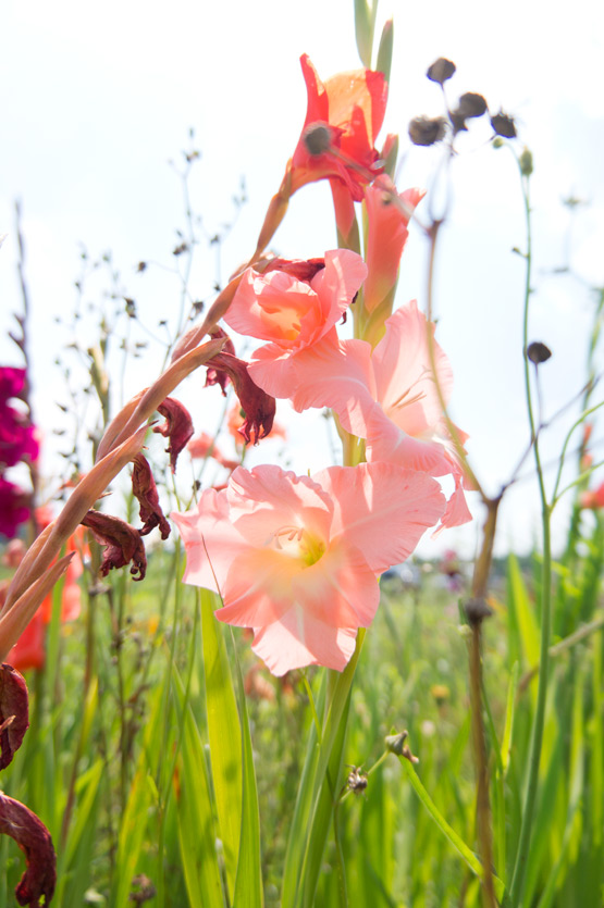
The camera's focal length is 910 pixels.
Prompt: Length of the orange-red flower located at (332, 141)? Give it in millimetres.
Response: around 83 millimetres

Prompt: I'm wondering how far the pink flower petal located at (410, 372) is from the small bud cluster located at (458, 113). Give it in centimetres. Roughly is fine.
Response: Straight line: 10 centimetres.

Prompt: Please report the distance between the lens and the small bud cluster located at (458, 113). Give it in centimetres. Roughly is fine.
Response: Close to 33 centimetres.

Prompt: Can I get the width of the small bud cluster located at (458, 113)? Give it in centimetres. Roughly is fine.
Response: 4 centimetres, roughly.

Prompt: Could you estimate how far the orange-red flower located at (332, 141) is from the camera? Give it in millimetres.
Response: Depth: 339 millimetres.

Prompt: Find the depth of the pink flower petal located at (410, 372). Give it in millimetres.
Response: Roughly 358 millimetres from the viewpoint.

